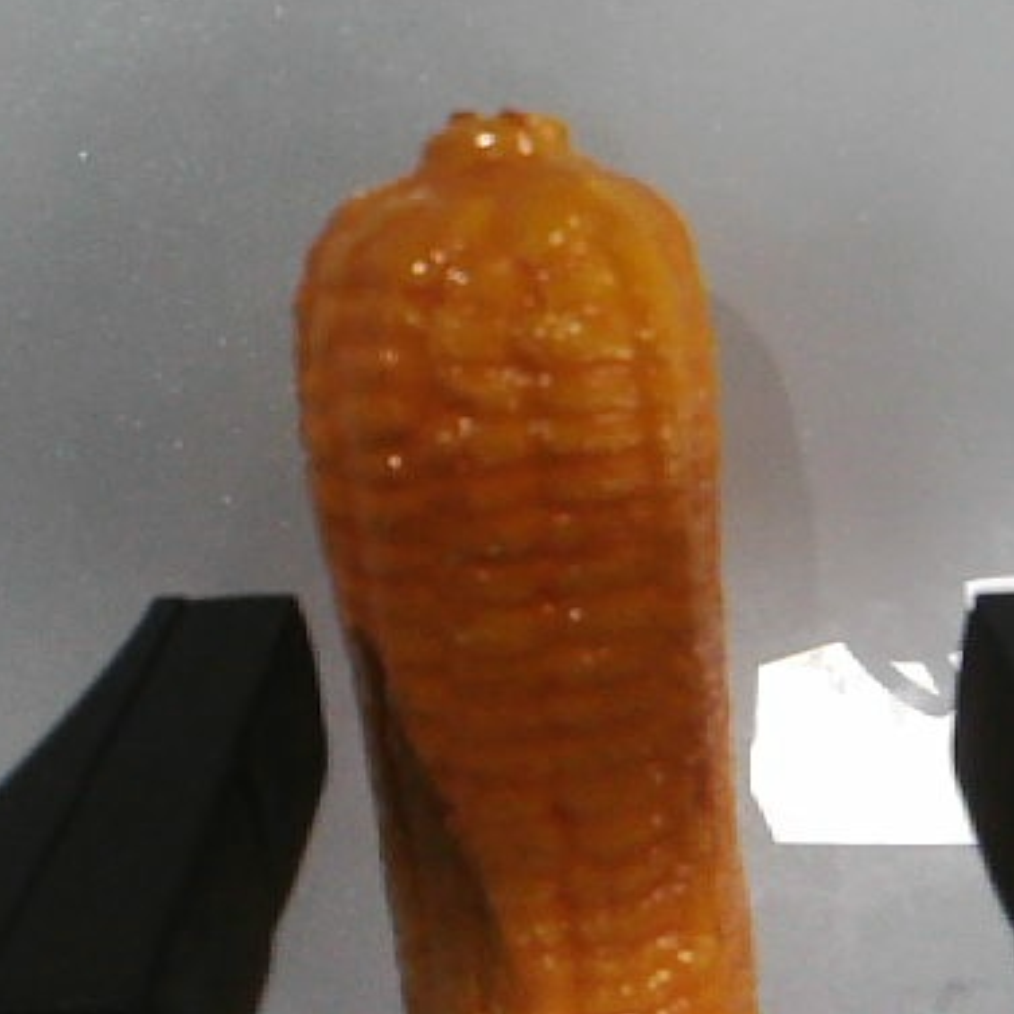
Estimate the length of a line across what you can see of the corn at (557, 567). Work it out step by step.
Physical size ~ 3.8 cm
Opposite edges: (336, 582), (717, 557)
Size in pixels = sqrt((717 - 336)**2 + (582 - 557)**2) = 382 px
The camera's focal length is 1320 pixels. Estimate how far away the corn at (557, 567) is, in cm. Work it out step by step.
Distance = focal length * physical size / size in pixels = 1320 * 3.8 / 382 = 13.1 cm
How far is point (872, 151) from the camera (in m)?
0.166
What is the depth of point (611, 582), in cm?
12.4
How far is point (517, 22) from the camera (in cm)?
16.5
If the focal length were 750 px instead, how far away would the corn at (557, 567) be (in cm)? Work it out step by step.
Distance = focal length * physical size / size in pixels = 750 * 3.8 / 382 = 7.5 cm
